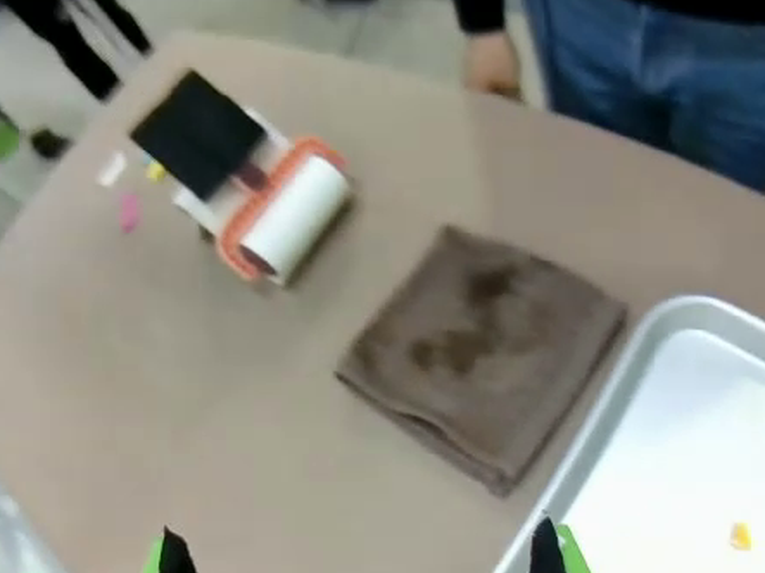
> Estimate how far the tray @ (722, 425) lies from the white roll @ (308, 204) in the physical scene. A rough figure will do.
About 37 cm.
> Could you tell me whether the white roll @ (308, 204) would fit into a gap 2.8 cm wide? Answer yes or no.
No.
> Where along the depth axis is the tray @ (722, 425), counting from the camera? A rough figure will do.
About 37 cm.
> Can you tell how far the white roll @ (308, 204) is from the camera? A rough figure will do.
About 52 cm.
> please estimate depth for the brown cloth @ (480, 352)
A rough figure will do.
About 45 cm.
